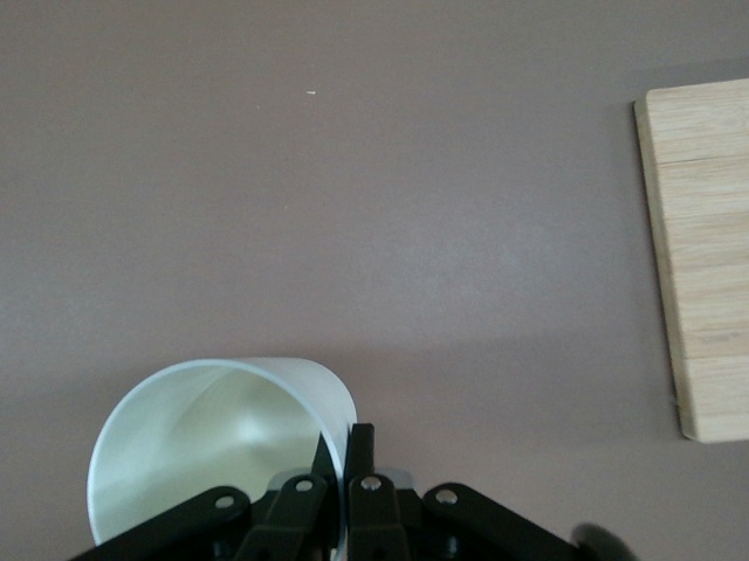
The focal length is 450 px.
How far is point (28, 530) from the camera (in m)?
0.303
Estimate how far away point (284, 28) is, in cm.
32.6
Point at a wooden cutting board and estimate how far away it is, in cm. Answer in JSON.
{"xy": [693, 127], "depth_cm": 30.4}
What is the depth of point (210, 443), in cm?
18.3
